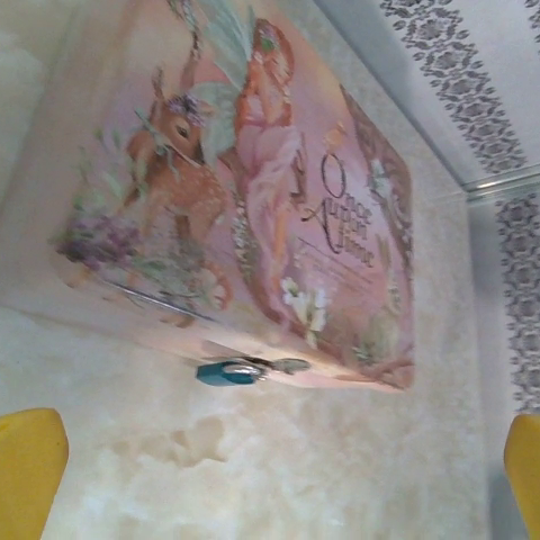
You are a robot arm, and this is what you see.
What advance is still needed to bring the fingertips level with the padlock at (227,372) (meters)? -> 0.118 m
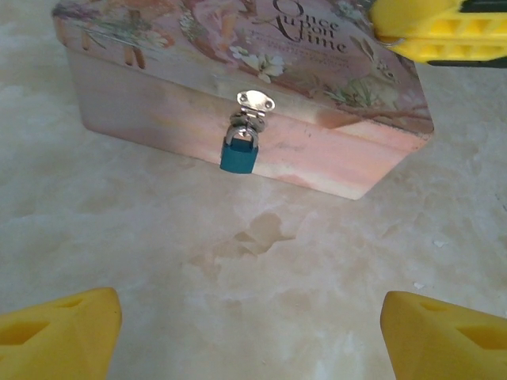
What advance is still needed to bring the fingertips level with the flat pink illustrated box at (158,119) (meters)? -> 0.147 m
